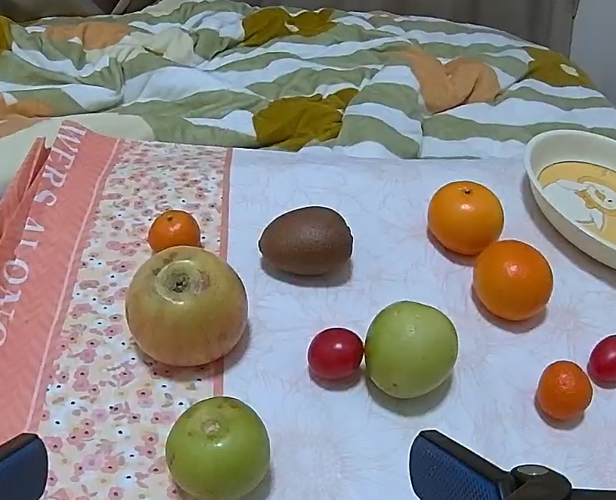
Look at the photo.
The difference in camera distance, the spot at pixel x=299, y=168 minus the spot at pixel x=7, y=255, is 11.6 cm.
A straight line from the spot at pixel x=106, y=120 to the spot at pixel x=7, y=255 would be 50.2 cm long.
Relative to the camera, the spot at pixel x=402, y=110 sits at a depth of 92.1 cm.
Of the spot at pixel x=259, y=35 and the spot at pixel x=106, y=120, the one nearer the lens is the spot at pixel x=106, y=120.
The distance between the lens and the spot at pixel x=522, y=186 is 50.4 cm.
